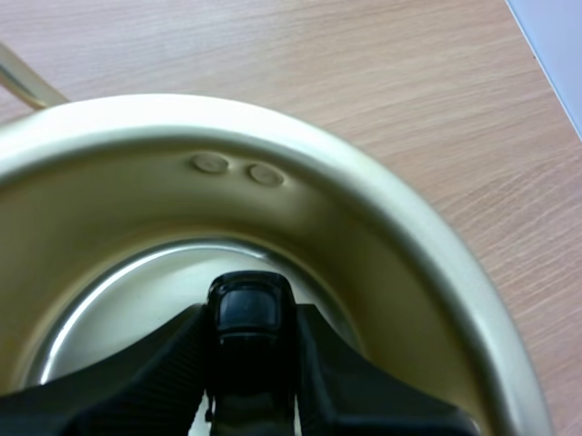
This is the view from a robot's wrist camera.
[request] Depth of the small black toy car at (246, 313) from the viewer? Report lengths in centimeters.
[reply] 10.3 cm.
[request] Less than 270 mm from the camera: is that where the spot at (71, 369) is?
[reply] Yep.
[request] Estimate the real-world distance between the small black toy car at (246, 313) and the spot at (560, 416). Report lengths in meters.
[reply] 0.138 m.
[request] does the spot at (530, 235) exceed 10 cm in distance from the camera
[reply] Yep.
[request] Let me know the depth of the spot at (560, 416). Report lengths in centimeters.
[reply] 14.2 cm.
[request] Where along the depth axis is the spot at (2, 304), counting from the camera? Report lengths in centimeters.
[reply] 10.4 cm.
